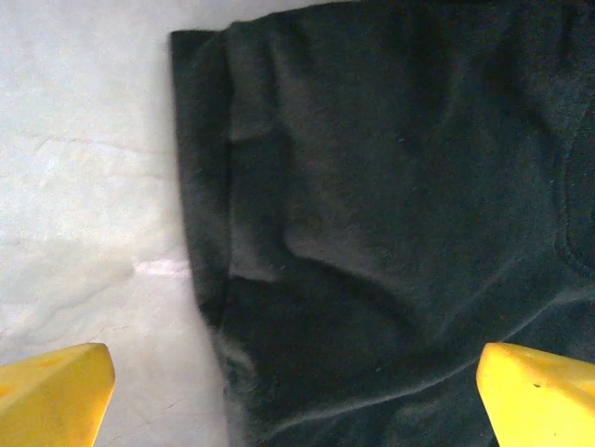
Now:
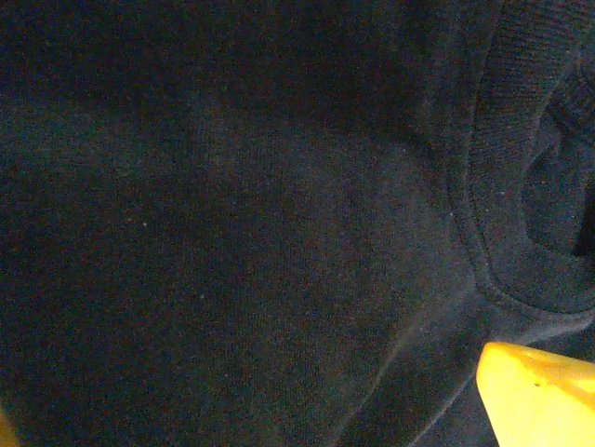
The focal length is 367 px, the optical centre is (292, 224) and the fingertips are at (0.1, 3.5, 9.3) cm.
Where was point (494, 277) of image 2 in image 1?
[568, 239]
